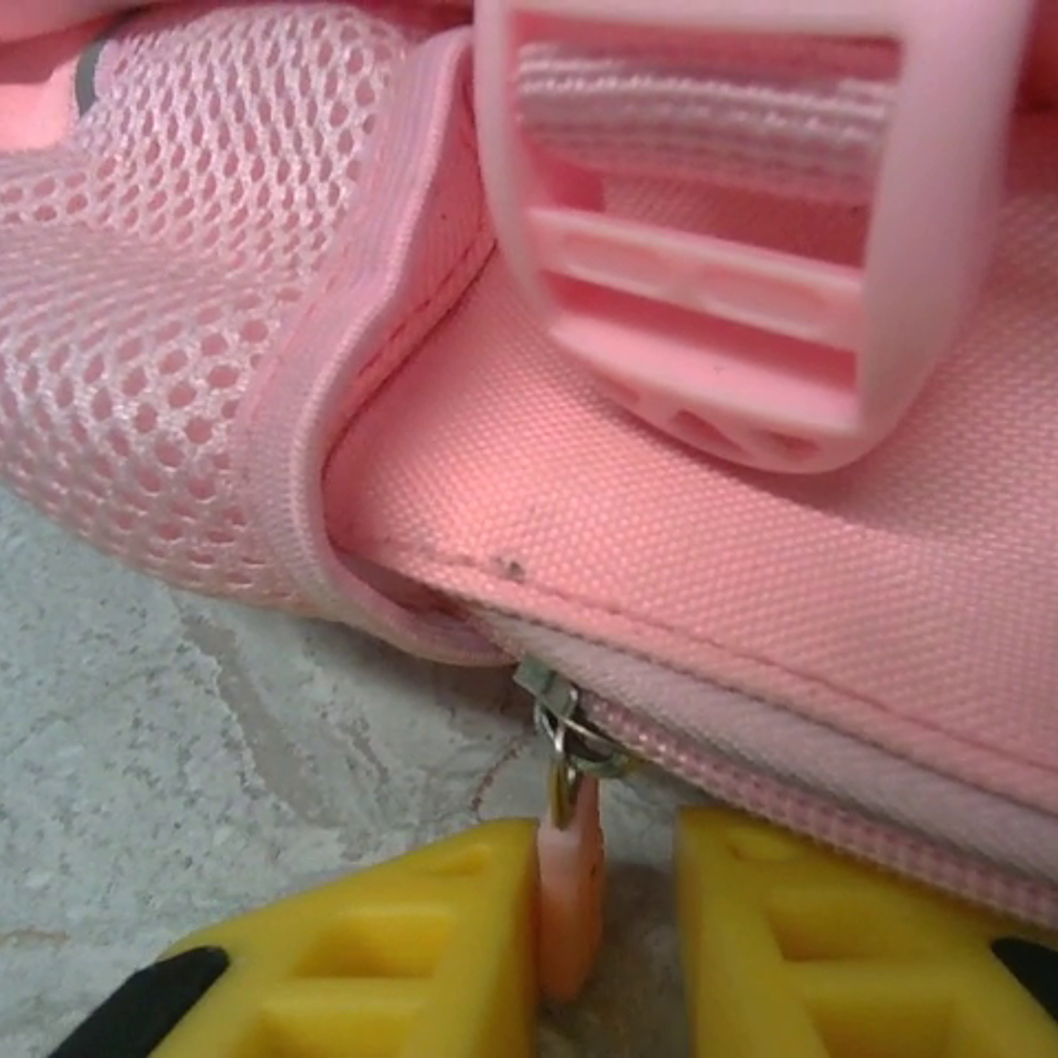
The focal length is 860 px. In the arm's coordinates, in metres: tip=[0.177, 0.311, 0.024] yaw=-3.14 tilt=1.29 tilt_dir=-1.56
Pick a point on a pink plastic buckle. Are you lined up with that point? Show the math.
Pink plastic buckle: at (779, 362)
Where the gripper would land, going straight down: (607, 855)
Gap right in the picture ≈ 0.015 m
Gap up in the picture ≈ 0.005 m
Picture right, in the arm's axes = (cos(yaw), sin(yaw)) = (cos(-3.14), sin(-3.14)) = (-1.000, -0.002)
Picture up, in the arm's axes = (-sin(yaw), cos(yaw)) = (0.002, -1.000)
Move = gap right × picture right + gap up × picture up = 0.015 × (-1.000, -0.002) + 0.005 × (0.002, -1.000) = (-0.015, -0.005) m
Target = tip + move = (0.177, 0.311) + (-0.015, -0.005) = (0.162, 0.306) m
Length of the move = √((-0.015)² + (-0.005)²) = 0.016 m
Lined up (within 0.02 m)? 0.016 < 0.02, so yes
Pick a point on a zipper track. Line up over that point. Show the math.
Zipper track: at (787, 805)
Where the gripper would land, going straight down: (607, 855)
Gap right in the picture ≈ 0.015 m
Gap up in the picture ≈ -0.011 m, after correcting for the viewing angle (in raw pixels, the point is above the landing spot)
Picture right, in the arm's axes = (cos(yaw), sin(yaw)) = (cos(-3.14), sin(-3.14)) = (-1.000, -0.002)
Picture up, in the arm's axes = (-sin(yaw), cos(yaw)) = (0.002, -1.000)
Move = gap right × picture right + gap up × picture up = 0.015 × (-1.000, -0.002) + (-0.011) × (0.002, -1.000) = (-0.015, 0.011) m
Target = tip + move = (0.177, 0.311) + (-0.015, 0.011) = (0.162, 0.322) m
Length of the move = √((-0.015)² + 0.011²) = 0.019 m
Already lined up (within 0.02 m)? 0.019 < 0.02, so yes
